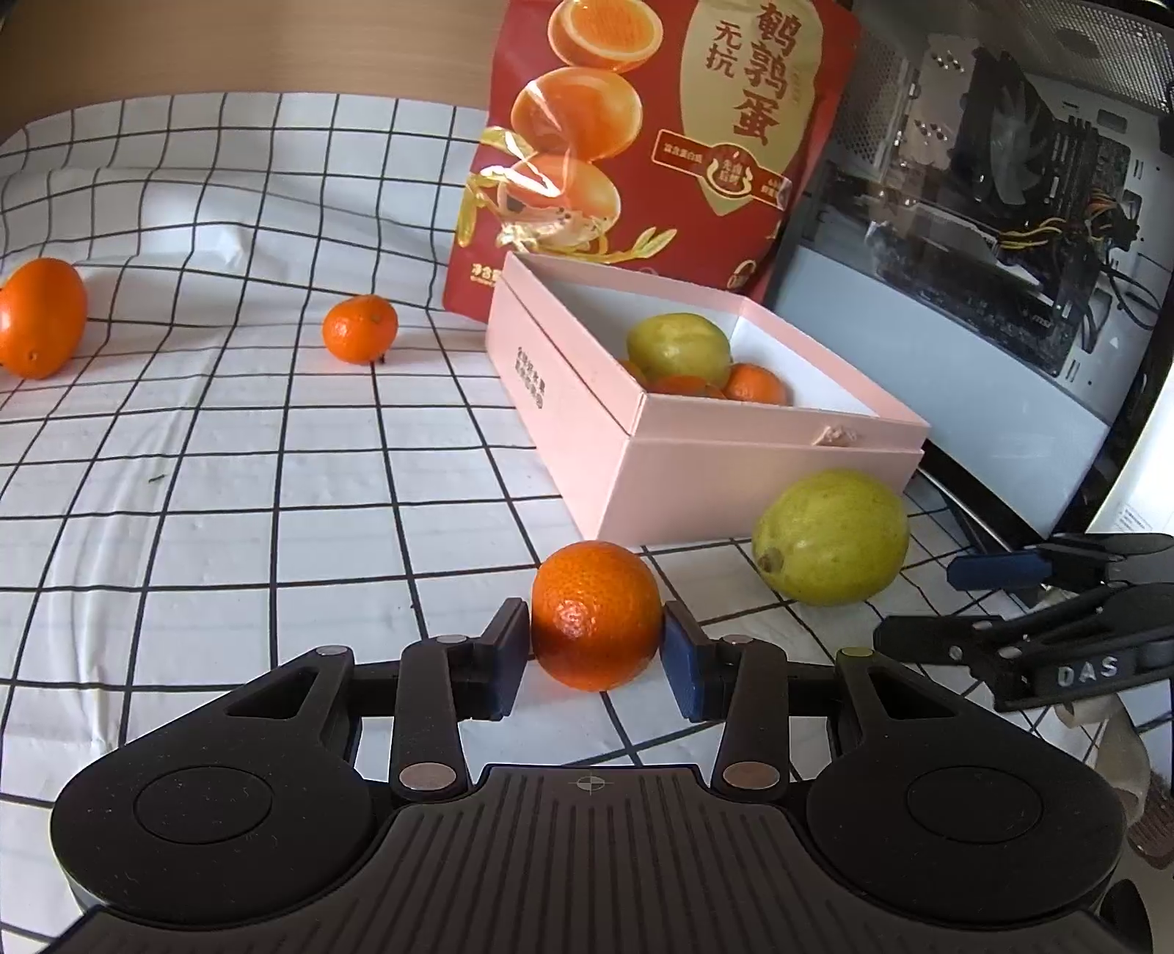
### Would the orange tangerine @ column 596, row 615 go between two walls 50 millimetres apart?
Yes.

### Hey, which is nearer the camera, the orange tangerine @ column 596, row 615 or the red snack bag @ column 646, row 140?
The orange tangerine.

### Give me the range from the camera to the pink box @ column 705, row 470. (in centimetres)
21.3 centimetres.

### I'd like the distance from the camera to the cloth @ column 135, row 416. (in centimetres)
20.1 centimetres.

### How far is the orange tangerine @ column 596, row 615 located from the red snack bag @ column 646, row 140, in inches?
13.1 inches.

